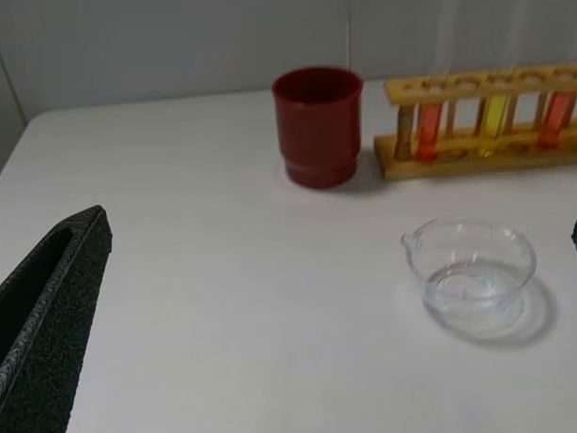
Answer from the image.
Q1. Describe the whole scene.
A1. A dark red cup, a clear spouted dish and a wooden rack of test tubes sit on a white surface with a pale wall behind. Some of the tubes look red and one looks yellow. Dark parts of the gripper show at the left and right edges.

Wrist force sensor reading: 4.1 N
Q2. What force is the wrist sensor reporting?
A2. 4.1 N

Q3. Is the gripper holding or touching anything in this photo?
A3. No, nothing can be seen held or touched by the gripper.

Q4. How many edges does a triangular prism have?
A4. Nine edges

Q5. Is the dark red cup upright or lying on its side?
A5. Upright

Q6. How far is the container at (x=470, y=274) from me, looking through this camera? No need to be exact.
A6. 46 centimetres.

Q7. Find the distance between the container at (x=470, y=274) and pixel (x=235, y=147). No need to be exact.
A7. 29 centimetres.

